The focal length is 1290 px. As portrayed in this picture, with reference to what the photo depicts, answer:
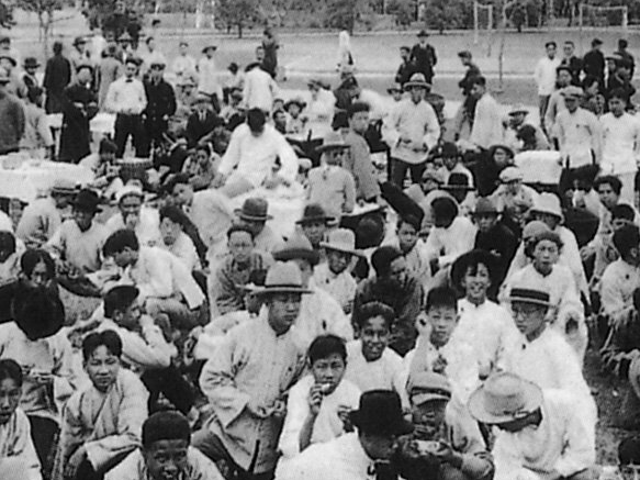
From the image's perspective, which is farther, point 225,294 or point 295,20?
point 295,20

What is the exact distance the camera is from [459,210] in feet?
36.9

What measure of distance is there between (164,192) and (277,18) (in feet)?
61.2

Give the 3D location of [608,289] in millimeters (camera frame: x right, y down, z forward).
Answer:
(2161, 367, 9578)

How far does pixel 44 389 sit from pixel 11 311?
27.3 inches

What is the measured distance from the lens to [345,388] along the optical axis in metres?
6.76

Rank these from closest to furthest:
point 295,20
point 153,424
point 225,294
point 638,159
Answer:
point 153,424
point 225,294
point 638,159
point 295,20

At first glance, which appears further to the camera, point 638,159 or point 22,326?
point 638,159

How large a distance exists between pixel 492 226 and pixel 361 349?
315 centimetres

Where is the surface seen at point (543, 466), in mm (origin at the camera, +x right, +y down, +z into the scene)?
(1145, 1156, 6516)

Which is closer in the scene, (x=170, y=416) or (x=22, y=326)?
(x=170, y=416)

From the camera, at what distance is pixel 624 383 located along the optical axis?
9382 mm

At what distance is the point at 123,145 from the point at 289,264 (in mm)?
11335

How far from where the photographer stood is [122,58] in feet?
67.5

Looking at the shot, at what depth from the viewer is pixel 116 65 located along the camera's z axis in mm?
20507

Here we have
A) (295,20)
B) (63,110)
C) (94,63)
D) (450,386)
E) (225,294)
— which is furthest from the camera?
(295,20)

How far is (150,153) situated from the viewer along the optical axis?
1903 cm

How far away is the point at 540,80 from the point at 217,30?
41.2 ft

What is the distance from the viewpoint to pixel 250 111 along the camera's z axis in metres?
13.3

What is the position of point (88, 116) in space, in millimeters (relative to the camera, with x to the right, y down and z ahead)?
(-3226, -1707, 18411)

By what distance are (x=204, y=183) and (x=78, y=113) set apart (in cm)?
589

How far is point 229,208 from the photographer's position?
11.8 meters

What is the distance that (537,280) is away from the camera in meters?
8.78
